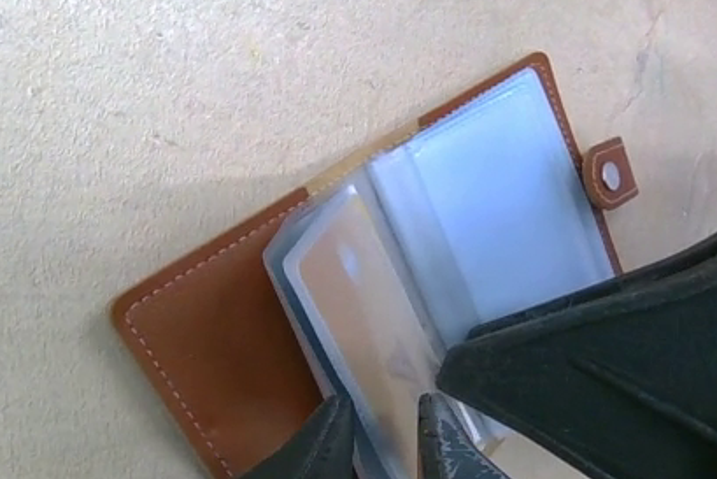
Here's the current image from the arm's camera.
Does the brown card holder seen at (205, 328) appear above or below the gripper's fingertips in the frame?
above

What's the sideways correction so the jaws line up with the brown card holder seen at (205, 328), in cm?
4.4 centimeters left

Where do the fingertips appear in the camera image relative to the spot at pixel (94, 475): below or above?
above

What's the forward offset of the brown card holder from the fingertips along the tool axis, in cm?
2.5 centimeters

